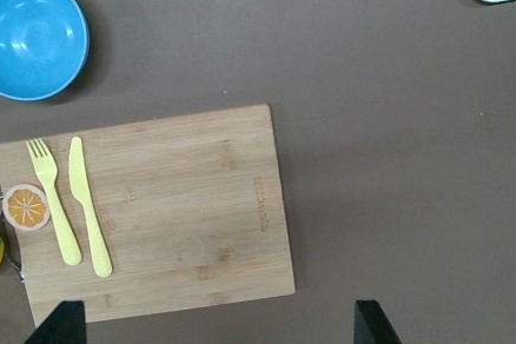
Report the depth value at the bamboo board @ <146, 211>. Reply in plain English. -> The scene depth at the bamboo board @ <146, 211> is 546 millimetres.
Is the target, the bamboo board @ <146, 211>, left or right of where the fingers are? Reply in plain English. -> The bamboo board @ <146, 211> lies to the gripper's left.
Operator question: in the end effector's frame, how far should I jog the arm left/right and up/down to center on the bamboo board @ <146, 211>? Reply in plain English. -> The sideways and vertical offset from the gripper's axis to the bamboo board @ <146, 211> is 114 millimetres left and 59 millimetres down.
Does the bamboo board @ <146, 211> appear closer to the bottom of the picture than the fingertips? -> No.
